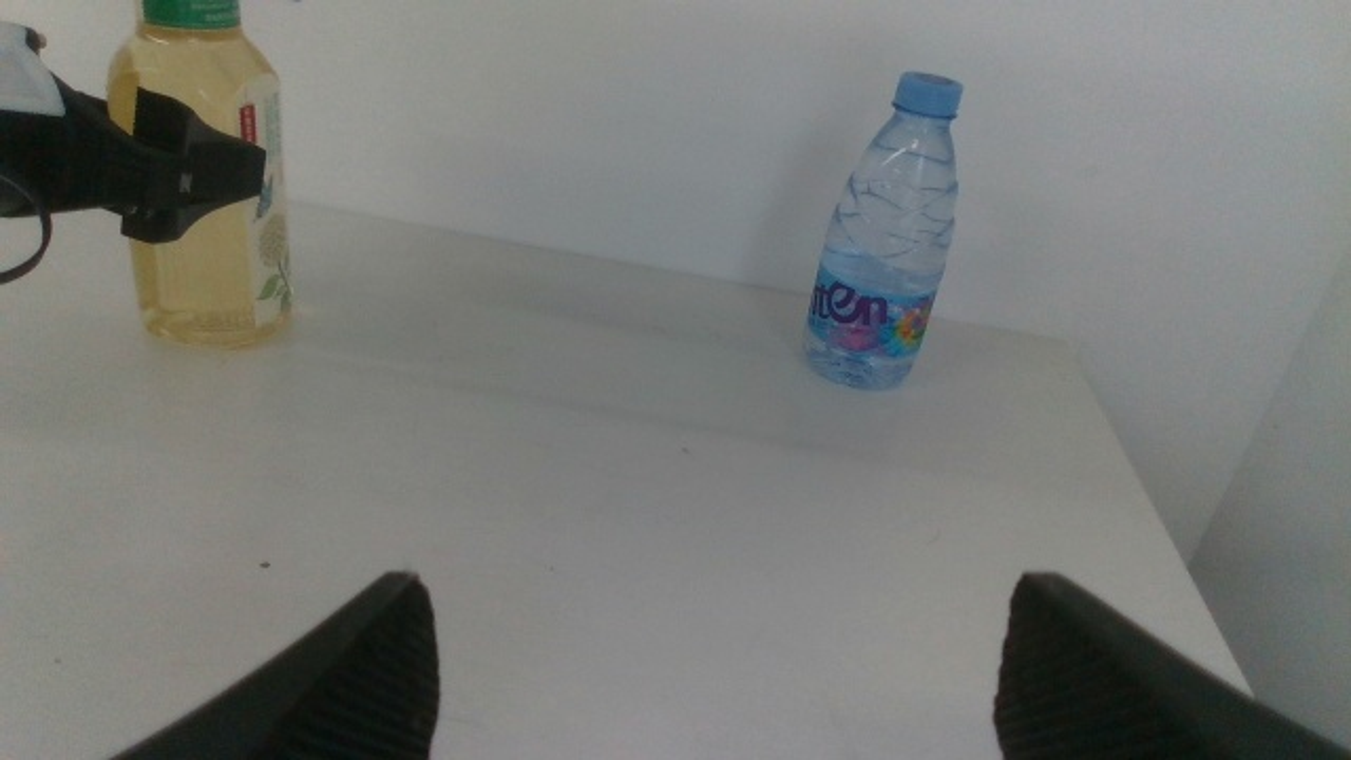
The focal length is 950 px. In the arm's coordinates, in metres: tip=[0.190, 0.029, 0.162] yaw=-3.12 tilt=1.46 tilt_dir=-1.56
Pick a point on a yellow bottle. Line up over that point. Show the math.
Yellow bottle: at (195, 286)
Spot straight below the gripper: below the image
Offset right in the image ≈ -0.226 m
Offset up in the image ≈ 0.342 m
Image right, in the arm's axes = (cos(yaw), sin(yaw)) = (cos(-3.12), sin(-3.12)) = (-1.000, -0.022)
Image up, in the arm's axes = (-sin(yaw), cos(yaw)) = (0.022, -1.000)
Move = offset right × image right + offset up × image up = -0.226 × (-1.000, -0.022) + 0.342 × (0.022, -1.000) = (0.234, -0.337) m
Goal = tip + move = (0.190, 0.029) + (0.234, -0.337) = (0.424, -0.308) m
Length of the move = √(0.234² + (-0.337)²) = 0.410 m
Lined up before the move (within 0.02 m)? 0.410 ≥ 0.02, so no
